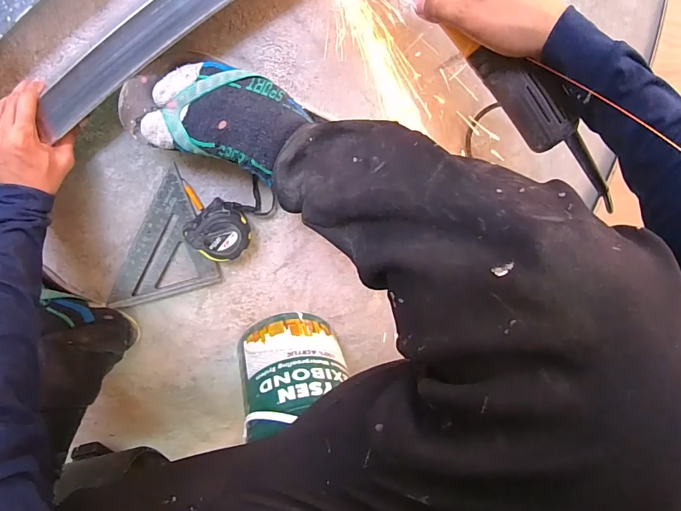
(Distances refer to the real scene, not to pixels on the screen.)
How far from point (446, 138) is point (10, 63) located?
55.0cm

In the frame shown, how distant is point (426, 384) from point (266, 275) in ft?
1.44

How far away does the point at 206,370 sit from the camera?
71.9 cm

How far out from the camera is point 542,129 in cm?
32.4

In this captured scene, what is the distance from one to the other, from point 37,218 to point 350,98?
14.75 inches

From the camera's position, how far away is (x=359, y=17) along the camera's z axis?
42.9 centimetres

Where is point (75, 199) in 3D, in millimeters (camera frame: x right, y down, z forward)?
(-324, -61, 471)

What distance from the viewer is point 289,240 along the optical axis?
60.9cm

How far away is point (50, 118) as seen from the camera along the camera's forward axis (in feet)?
1.18

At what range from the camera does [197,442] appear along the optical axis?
86.1 cm

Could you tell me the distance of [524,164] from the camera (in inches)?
25.26

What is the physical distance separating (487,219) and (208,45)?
1.166 ft

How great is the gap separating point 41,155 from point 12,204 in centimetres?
5.9

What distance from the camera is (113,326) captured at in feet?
1.76

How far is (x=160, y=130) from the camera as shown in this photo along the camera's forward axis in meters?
0.40

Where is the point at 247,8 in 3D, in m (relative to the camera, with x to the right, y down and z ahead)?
(-0.090, -0.257, 0.403)

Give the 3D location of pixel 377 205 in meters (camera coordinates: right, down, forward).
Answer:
(0.025, -0.033, 0.294)

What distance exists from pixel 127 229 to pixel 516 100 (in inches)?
18.66
